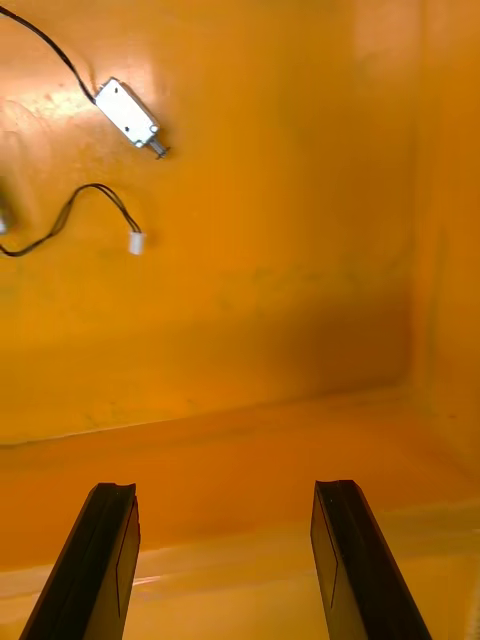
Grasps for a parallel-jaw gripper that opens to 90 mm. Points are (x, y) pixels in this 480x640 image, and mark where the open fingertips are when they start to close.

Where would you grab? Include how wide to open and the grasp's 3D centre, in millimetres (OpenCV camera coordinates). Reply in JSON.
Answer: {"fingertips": [[107, 156], [170, 84]], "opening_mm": 33, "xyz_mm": [-33, -67, 138]}

